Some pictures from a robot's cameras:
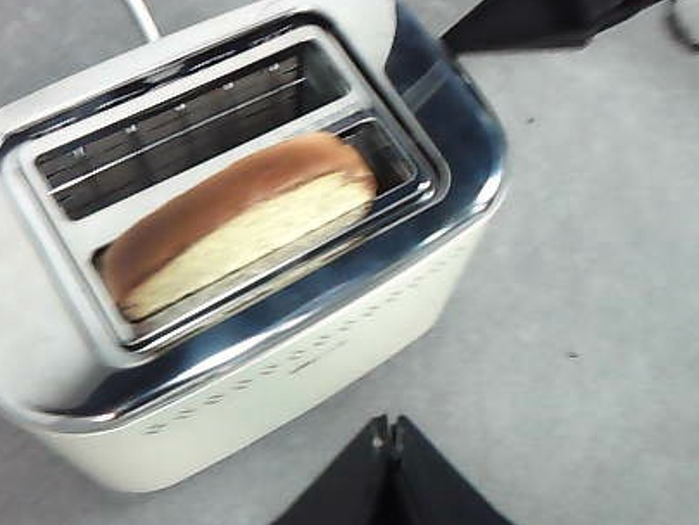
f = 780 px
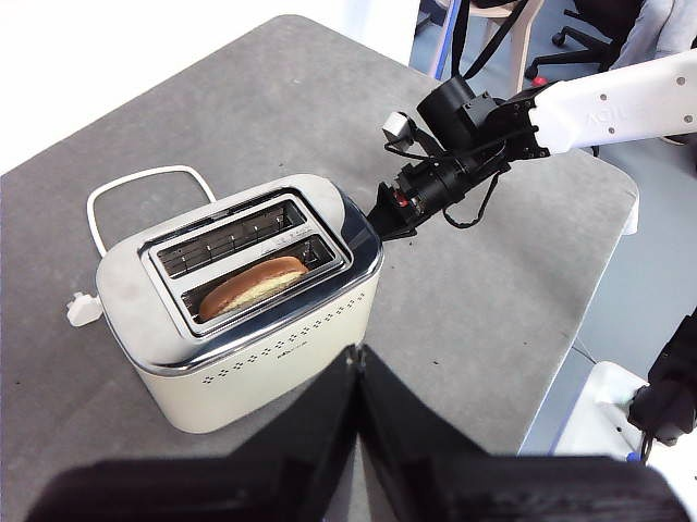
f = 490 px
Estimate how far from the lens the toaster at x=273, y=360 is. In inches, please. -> 18.2 inches.
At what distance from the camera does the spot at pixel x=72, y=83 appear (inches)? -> 28.9 inches.
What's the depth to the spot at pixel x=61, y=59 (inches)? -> 27.5 inches.
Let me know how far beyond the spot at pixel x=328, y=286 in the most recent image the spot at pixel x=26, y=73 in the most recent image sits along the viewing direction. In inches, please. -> 8.8 inches.
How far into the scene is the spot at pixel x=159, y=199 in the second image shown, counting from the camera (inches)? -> 28.1 inches.
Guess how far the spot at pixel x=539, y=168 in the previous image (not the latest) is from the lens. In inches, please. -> 22.6 inches.
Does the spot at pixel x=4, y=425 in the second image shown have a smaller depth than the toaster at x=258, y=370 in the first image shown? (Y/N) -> N.
